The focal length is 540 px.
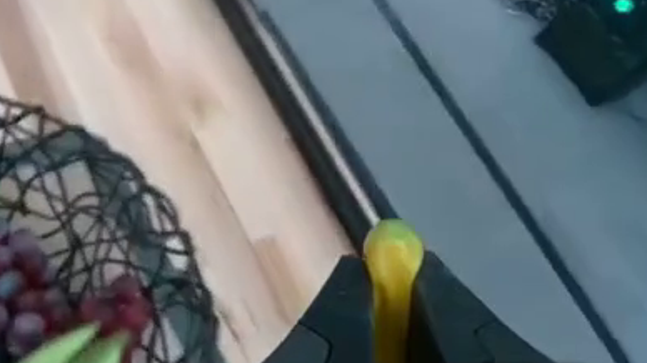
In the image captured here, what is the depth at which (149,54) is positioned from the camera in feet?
1.73

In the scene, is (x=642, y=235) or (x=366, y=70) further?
(x=642, y=235)

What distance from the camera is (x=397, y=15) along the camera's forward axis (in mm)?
2296

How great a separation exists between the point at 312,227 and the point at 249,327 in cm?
11.9

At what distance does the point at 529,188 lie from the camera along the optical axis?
2.14 metres

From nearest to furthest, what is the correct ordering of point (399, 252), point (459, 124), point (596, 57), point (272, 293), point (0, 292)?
point (399, 252)
point (0, 292)
point (272, 293)
point (459, 124)
point (596, 57)

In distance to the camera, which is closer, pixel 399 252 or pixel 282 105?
pixel 399 252

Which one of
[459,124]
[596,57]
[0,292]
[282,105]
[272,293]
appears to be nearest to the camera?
[0,292]

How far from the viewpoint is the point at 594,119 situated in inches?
103.95

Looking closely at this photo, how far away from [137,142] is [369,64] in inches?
65.37

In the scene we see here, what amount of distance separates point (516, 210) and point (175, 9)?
174.3 centimetres

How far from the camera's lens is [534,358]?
2.55 inches

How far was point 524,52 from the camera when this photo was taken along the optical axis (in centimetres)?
265.5

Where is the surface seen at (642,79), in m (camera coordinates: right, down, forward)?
(1.527, -0.490, 2.565)

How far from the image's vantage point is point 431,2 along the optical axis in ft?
8.15

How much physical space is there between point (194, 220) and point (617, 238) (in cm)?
225.6

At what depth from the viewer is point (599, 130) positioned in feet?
8.57

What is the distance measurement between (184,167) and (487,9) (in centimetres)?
256.5

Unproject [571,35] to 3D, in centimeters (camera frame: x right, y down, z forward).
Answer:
(124.6, -73.4, 270.4)

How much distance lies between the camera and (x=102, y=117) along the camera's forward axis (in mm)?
470

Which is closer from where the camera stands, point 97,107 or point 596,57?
point 97,107

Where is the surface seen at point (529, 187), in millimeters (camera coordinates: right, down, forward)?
(823, 24, 2145)

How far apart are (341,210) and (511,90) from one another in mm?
2118
